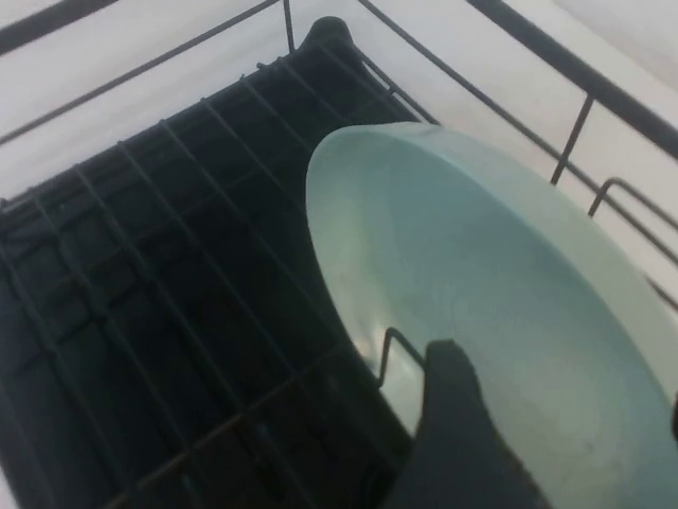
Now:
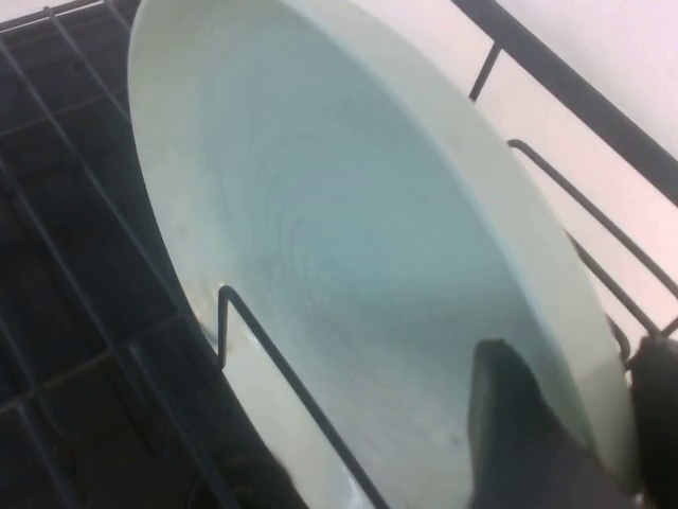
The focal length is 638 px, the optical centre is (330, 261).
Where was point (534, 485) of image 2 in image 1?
on the gripper
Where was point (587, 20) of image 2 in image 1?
[674, 33]
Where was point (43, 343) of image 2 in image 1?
[239, 373]
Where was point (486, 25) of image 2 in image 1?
[579, 85]
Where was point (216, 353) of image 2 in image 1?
[377, 376]
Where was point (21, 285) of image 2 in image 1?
[215, 329]
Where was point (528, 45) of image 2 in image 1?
[617, 99]
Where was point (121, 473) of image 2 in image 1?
[312, 473]
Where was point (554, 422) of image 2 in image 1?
on the gripper
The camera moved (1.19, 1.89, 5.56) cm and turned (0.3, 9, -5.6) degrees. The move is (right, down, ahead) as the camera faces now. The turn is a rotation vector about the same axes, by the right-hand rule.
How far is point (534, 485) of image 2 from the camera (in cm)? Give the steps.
In image 1: it moves with the camera, so can't triangulate
Depth by eye ≈ 6.8 cm
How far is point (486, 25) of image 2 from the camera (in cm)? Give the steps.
In image 1: (579, 85)
Lens distortion: small
Without the rotation = (579, 85) rotated by (-0.3, -9, 5.6) degrees = (484, 116)
Shift in y = 116 - 25 = 91 px
Pixels from centre = 116 - 261 = -145 px
Depth = (focal length × move down - pixels from centre × move ahead) / shift = (638 × 1.89 - (-145) × 5.56) / 91 = (1205.82 - (-806.2)) / 91 = 2012.02 / 91 = 22.1 cm
